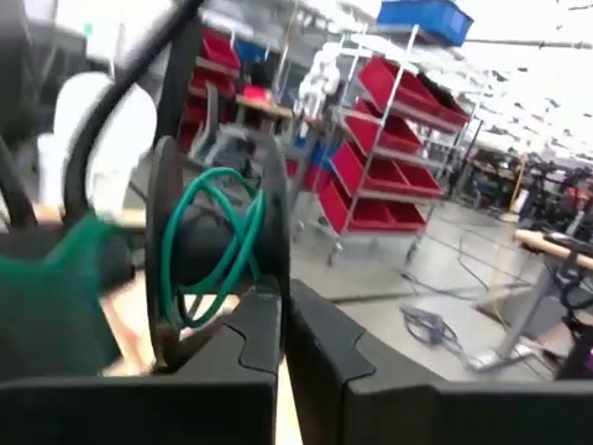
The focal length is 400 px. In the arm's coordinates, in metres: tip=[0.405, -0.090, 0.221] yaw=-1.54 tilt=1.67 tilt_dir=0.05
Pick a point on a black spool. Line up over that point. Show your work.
Black spool: pixel (211, 247)
Going straight down, the gripper lands at: (282, 292)
Gap right in the picture ≈ -0.022 m
Gap up in the picture ≈ 0.006 m
Picture right, in the arm's axes = (cos(yaw), sin(yaw)) = (cos(-1.54), sin(-1.54)) = (0.031, -1.000)
Picture up, in the arm's axes = (-sin(yaw), cos(yaw)) = (1.000, 0.031)
Move = gap right × picture right + gap up × picture up = -0.022 × (0.031, -1.000) + 0.006 × (1.000, 0.031) = (0.005, 0.022) m
Goal = tip + move = (0.405, -0.090) + (0.005, 0.022) = (0.410, -0.068) m
Length of the move = √(0.005² + 0.022²) = 0.023 m
Lined up already (within 0.02 m)? 0.023 ≥ 0.02, so no
